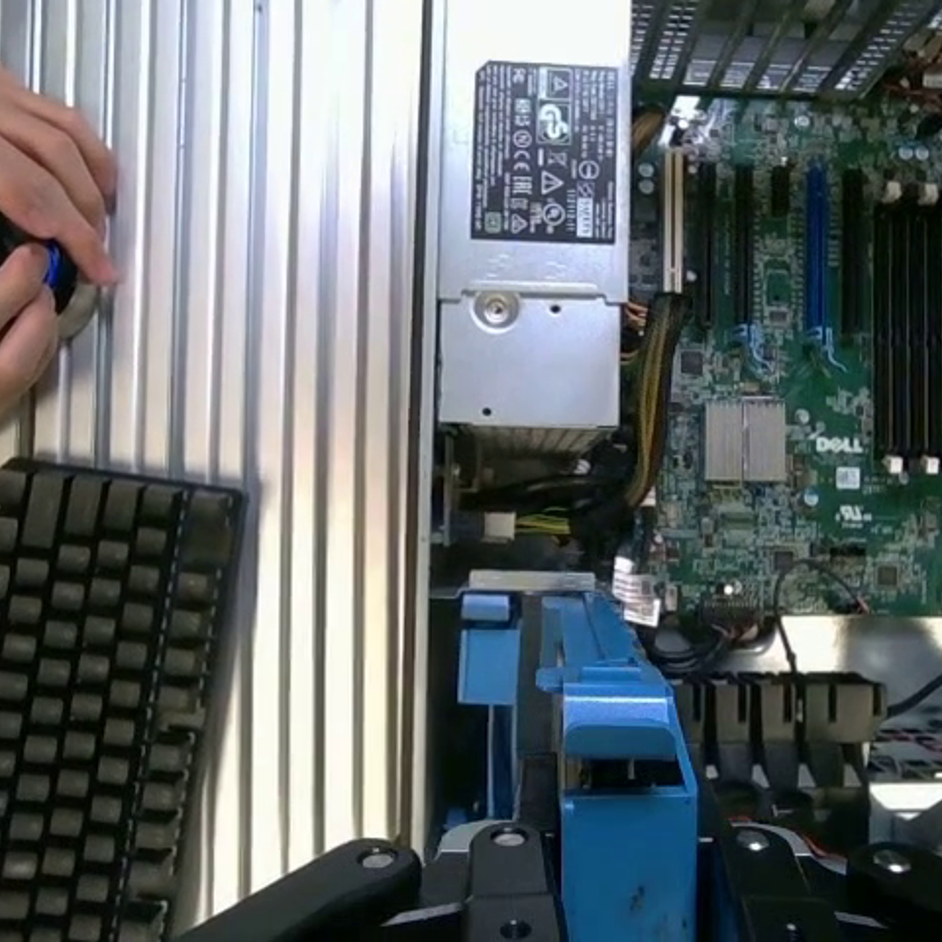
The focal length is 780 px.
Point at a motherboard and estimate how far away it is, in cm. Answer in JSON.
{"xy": [925, 381], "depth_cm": 41.7}
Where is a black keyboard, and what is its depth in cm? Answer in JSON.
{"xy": [95, 623], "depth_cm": 37.7}
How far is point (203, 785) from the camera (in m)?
0.404
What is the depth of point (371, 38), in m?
0.426
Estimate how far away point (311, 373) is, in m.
0.424
